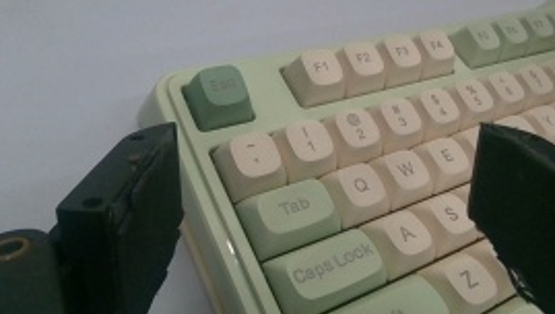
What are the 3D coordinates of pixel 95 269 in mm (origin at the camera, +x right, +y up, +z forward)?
(-27, -17, 68)

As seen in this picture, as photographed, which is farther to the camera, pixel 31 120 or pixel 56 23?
pixel 56 23

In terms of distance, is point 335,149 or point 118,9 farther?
point 118,9

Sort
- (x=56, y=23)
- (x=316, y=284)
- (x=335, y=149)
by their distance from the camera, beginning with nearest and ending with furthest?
(x=316, y=284) < (x=335, y=149) < (x=56, y=23)

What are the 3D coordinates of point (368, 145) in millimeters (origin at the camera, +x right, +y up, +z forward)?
(30, 4, 146)

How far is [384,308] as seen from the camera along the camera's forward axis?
0.381 ft

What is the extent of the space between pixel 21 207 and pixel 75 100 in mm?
50

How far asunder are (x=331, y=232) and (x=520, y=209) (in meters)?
0.056

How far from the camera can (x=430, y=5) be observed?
278mm

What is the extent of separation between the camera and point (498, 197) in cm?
9.2

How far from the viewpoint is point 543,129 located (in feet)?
0.565

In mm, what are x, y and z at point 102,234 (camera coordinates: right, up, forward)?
(-26, -11, 66)

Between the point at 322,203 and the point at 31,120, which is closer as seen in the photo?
the point at 322,203

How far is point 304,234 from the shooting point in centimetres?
12.6

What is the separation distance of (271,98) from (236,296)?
0.228 feet

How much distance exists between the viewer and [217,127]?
145 mm

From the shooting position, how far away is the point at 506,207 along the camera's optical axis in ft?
0.293

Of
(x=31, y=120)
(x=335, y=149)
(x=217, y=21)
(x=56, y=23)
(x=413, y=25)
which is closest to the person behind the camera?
(x=335, y=149)

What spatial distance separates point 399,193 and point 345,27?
132 millimetres

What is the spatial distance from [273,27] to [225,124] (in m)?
0.104

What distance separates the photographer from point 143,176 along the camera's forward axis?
78 mm

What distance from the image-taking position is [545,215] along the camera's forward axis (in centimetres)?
7.9

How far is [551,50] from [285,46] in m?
0.129
